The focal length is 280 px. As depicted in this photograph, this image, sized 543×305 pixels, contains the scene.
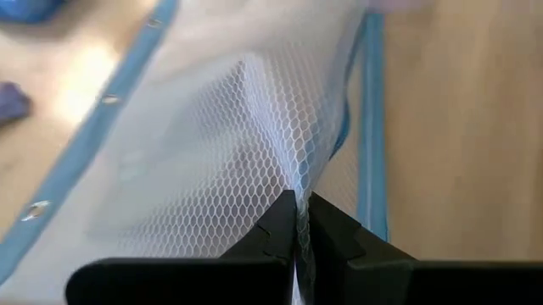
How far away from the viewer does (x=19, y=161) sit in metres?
0.25

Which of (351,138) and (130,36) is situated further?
(130,36)

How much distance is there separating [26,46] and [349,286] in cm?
46.2

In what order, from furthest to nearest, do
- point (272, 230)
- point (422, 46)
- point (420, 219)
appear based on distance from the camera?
point (422, 46)
point (420, 219)
point (272, 230)

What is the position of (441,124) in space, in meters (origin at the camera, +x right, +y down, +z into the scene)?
(0.126, -0.023, 0.205)

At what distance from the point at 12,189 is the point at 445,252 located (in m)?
0.34

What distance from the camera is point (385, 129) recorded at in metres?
0.21

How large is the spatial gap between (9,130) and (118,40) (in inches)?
5.70

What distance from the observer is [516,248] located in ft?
0.53

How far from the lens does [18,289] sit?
0.19 m

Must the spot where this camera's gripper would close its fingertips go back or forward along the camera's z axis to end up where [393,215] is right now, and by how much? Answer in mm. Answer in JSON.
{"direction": "forward", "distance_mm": 69}

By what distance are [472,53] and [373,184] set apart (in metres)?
0.15

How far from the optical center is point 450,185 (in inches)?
7.21

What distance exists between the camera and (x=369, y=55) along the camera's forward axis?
0.809 feet

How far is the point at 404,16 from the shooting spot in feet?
0.87

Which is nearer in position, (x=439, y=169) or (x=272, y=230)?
(x=272, y=230)

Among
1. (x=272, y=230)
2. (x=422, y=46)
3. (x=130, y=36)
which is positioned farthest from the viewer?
(x=130, y=36)

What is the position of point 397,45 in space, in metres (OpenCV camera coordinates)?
(0.113, -0.100, 0.248)

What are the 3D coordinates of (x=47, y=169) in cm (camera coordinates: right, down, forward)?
(-20.0, 1.3, 24.1)

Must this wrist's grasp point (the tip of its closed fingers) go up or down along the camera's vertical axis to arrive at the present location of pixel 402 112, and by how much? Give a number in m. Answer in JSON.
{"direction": "up", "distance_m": 0.052}

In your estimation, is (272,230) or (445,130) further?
(445,130)

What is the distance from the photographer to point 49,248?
0.670ft

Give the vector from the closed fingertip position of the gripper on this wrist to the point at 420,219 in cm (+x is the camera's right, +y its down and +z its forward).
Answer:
(8.4, 2.3, 6.6)

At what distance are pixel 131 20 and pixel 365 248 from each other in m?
0.38

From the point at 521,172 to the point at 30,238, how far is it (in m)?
0.36

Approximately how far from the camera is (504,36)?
23.6cm

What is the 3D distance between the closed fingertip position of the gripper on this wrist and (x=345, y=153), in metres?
0.10
